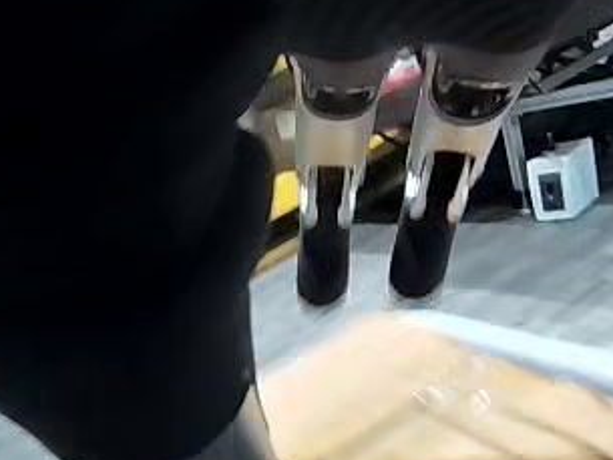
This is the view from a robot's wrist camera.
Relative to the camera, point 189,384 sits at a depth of 3.4 in.
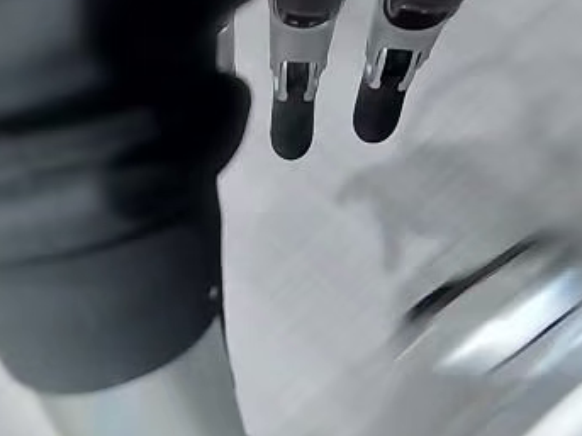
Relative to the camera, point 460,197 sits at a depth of 19.4 in.
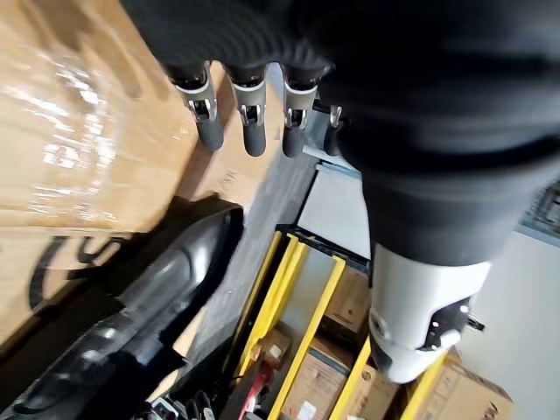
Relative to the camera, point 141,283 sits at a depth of 11.3 in.
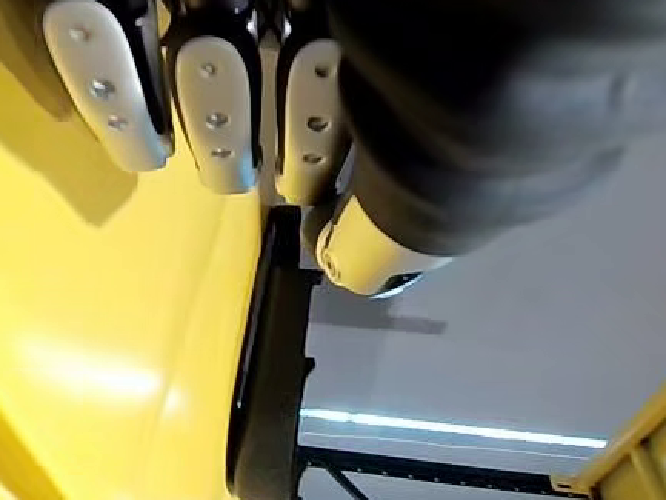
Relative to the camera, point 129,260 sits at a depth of 5.2 in.
